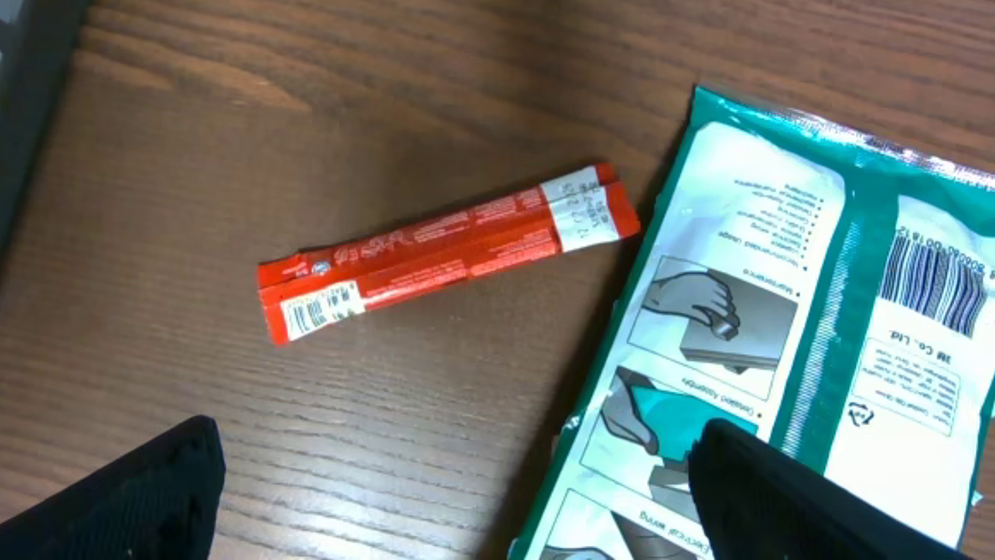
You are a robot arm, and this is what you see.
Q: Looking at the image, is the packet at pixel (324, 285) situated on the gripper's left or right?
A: left
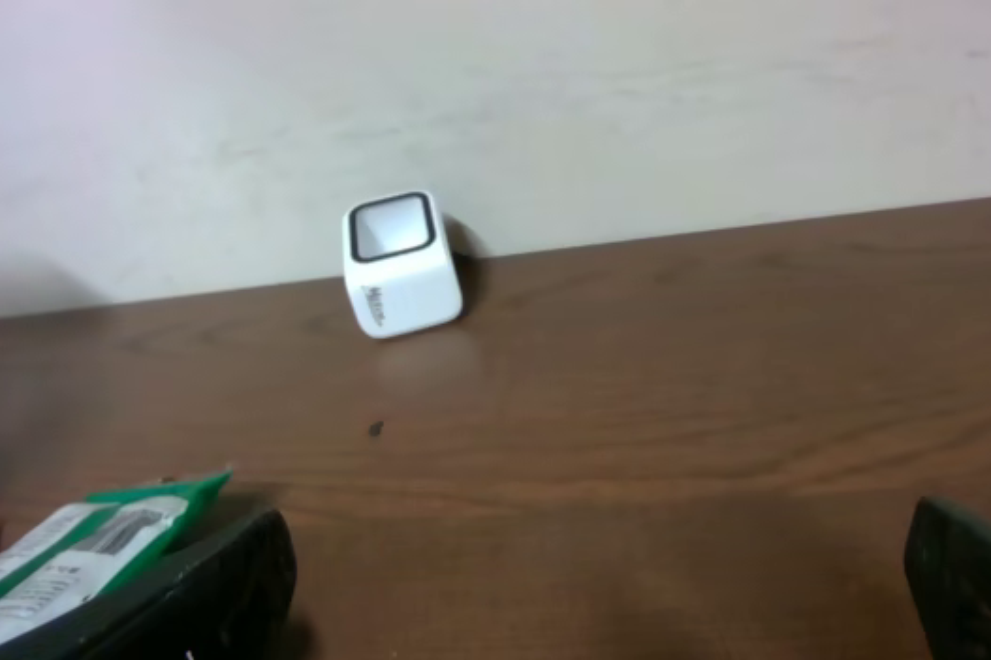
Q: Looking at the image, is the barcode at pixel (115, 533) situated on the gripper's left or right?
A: left
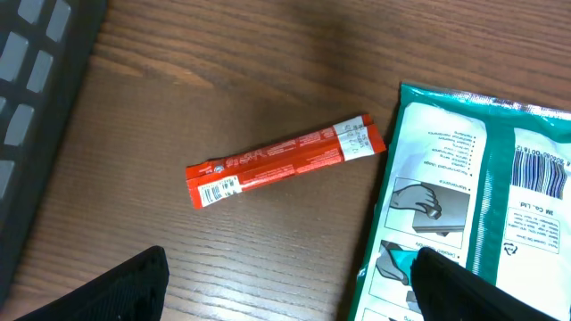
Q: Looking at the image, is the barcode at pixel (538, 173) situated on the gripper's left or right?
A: right
